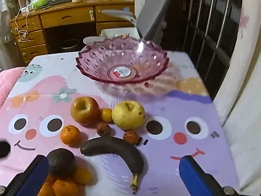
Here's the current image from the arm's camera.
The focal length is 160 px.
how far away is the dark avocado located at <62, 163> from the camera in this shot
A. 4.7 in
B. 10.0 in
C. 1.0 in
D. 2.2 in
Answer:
B
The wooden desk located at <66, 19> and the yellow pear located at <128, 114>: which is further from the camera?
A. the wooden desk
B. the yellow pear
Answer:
A
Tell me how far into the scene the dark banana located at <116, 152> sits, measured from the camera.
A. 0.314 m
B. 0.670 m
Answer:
A
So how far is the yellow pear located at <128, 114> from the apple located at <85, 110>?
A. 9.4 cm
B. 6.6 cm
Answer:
A
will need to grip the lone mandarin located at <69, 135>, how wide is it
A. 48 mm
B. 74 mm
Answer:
A
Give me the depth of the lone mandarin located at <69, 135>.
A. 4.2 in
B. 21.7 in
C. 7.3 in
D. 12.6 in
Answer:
D
